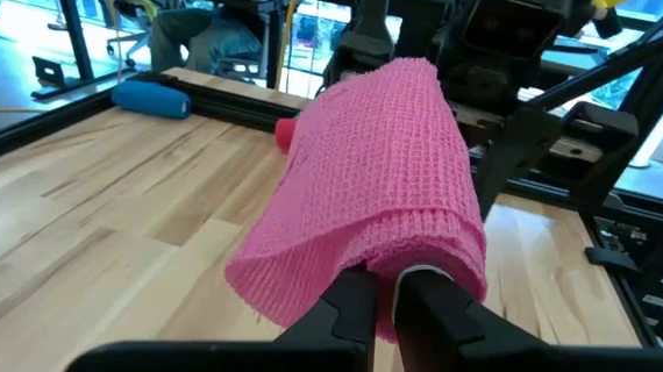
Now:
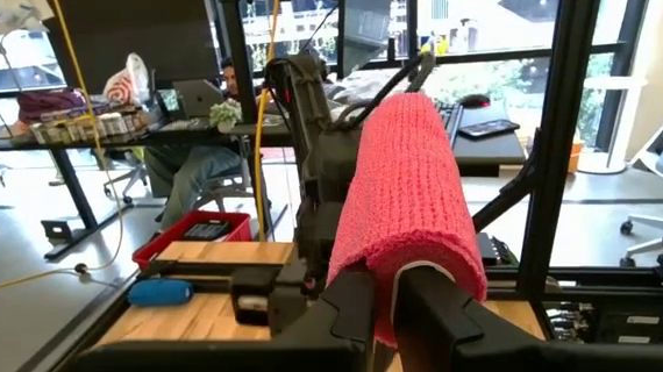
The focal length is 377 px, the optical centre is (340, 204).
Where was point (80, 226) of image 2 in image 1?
[75, 74]
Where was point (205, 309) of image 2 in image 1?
[201, 130]
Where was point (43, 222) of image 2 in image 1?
[35, 59]
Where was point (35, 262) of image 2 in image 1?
[20, 97]
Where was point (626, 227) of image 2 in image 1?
hidden
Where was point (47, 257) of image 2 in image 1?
[34, 95]
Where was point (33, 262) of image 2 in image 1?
[17, 96]
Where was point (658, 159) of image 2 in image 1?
out of view
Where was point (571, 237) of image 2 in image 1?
hidden
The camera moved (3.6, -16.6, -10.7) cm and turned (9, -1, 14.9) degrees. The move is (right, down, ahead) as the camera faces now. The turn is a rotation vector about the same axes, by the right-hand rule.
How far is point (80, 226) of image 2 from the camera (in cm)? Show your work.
In image 1: (75, 74)
Lens distortion: small
With the camera's turn undone = (75, 74) rotated by (-9, 1, -14.9) degrees = (75, 206)
Disparity in y = 206 - 226 = -20 px
Pixels from centre = 206 - 204 = 2 px
Depth = (focal length * move down - pixels from centre * move ahead) / disparity = (377 * (-16.6) - 2 * (-10.7)) / (-20) = (-6258.2 - (-21.4)) / (-20) = -6236.8 / (-20) = 311.8 cm
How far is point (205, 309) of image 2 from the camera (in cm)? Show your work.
In image 1: (201, 130)
Lens distortion: small
With the camera's turn undone = (201, 130) rotated by (-9, 1, -14.9) degrees = (203, 226)
Disparity in y = 226 - 309 = -83 px
Pixels from centre = 226 - 204 = 22 px
Depth = (focal length * move down - pixels from centre * move ahead) / disparity = (377 * (-16.6) - 22 * (-10.7)) / (-83) = (-6258.2 - (-235.4)) / (-83) = -6022.8 / (-83) = 72.6 cm
